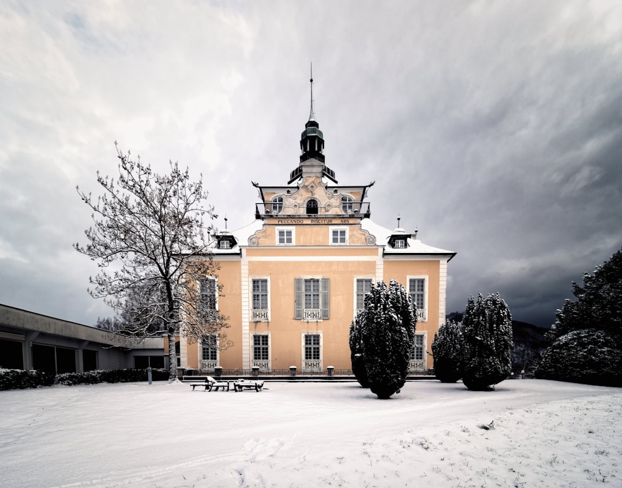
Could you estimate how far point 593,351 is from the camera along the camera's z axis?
15055 millimetres

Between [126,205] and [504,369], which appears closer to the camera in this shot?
[504,369]

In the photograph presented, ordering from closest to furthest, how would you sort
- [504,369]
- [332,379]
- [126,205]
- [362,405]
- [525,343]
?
[362,405] → [504,369] → [126,205] → [332,379] → [525,343]

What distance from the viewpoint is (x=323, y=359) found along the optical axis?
21859mm

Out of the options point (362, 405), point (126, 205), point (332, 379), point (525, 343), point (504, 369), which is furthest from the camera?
point (525, 343)

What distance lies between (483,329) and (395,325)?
5718 mm

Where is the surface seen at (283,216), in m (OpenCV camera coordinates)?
(-2.42, -2.44, 22.95)

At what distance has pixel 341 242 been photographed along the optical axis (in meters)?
22.9

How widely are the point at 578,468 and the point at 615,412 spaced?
5.49m

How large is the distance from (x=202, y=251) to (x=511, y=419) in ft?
60.8

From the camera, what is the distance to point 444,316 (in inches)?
876

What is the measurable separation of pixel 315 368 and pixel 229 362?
7.07 meters

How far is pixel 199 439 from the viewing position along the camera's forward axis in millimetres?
6703

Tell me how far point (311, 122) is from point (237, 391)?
1230 inches

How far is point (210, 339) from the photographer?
61.8 ft

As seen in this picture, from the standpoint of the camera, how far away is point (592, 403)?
9469 mm

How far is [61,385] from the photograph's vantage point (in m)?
15.0

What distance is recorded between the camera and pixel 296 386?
16125mm

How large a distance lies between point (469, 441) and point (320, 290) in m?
16.4

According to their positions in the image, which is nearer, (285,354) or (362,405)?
(362,405)

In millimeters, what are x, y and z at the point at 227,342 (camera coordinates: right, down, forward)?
(-6723, 7898, 21125)

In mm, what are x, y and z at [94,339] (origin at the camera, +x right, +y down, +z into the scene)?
(-18142, 7965, 22000)

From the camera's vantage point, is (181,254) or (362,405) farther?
(181,254)
